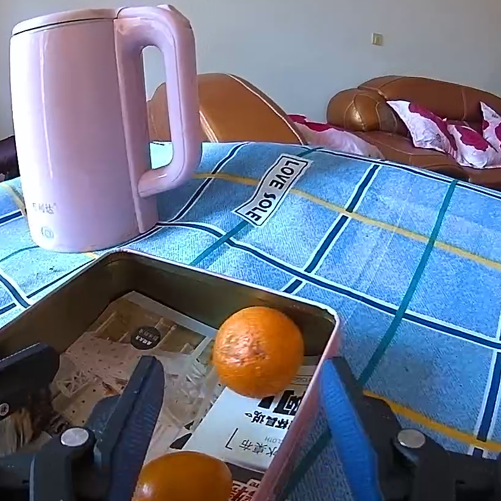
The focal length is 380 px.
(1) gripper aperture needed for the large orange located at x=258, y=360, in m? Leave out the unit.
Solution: 0.046
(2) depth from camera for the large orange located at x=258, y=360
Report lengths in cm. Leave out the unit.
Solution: 17.1
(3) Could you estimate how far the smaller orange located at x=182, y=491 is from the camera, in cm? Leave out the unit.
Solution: 11.8
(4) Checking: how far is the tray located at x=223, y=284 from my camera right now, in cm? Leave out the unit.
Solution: 20.7
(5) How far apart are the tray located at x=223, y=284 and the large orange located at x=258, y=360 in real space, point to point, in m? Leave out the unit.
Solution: 0.053
